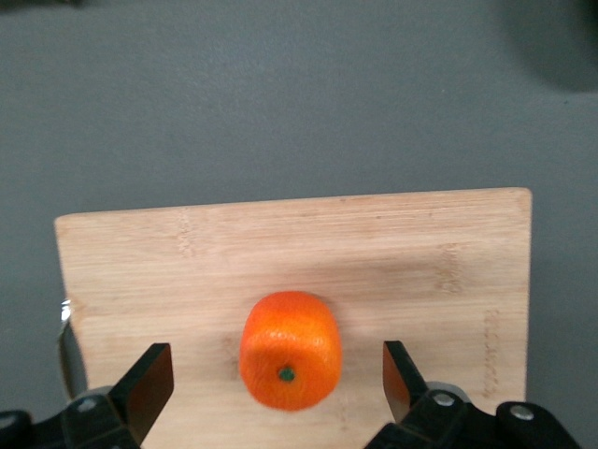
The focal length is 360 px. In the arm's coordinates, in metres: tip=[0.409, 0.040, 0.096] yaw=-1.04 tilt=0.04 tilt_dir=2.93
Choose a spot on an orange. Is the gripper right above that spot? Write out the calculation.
Orange: at (291, 351)
Where the gripper would land: (286, 327)
Offset right in the image ~ 0.003 m
Offset up in the image ~ -0.012 m
Image right, in the arm's axes = (cos(yaw), sin(yaw)) = (cos(-1.04), sin(-1.04)) = (0.506, -0.862)
Image up, in the arm's axes = (-sin(yaw), cos(yaw)) = (0.862, 0.506)
Move = offset right * image right + offset up * image up = 0.003 * (0.506, -0.862) + (-0.012) * (0.862, 0.506) = (-0.009, -0.009) m
Target = tip + move = (0.409, 0.040) + (-0.009, -0.009) = (0.400, 0.031) m
Distance to move = sqrt((-0.009)**2 + (-0.009)**2) = 0.013 m
Lined up (within 0.02 m)? 0.013 < 0.02, so yes
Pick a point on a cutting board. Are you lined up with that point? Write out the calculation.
Cutting board: at (426, 270)
Where the gripper would land: (286, 327)
Offset right in the image ~ 0.096 m
Offset up in the image ~ 0.020 m
Image right, in the arm's axes = (cos(yaw), sin(yaw)) = (cos(-1.04), sin(-1.04)) = (0.506, -0.862)
Image up, in the arm's axes = (-sin(yaw), cos(yaw)) = (0.862, 0.506)
Move = offset right * image right + offset up * image up = 0.096 * (0.506, -0.862) + 0.020 * (0.862, 0.506) = (0.066, -0.073) m
Target = tip + move = (0.409, 0.040) + (0.066, -0.073) = (0.475, -0.033) m
Distance to move = sqrt(0.066**2 + (-0.073)**2) = 0.098 m
Lined up (within 0.02 m)? 0.098 >= 0.02, so no
